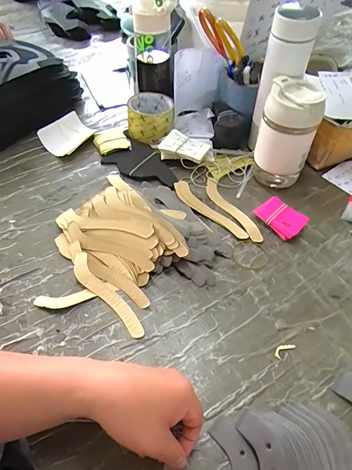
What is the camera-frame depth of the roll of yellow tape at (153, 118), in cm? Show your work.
Edge pixels: (150, 92), (150, 144)
Real size across the line of sight: about 10.0 cm
Apparent size = 144 - 92 = 52 px
Focal length: about 350 px
Depth = focal length * real size / apparent size = 350 * 10.0 / 52 = 67.3 cm
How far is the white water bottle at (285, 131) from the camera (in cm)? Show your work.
Edge pixels: (306, 77), (265, 185)
Real size across the line of sight: about 18.4 cm
Apparent size = sqrt((306 - 265)^2 + (185 - 77)^2) = 116 px
Depth = focal length * real size / apparent size = 350 * 18.4 / 116 = 55.5 cm
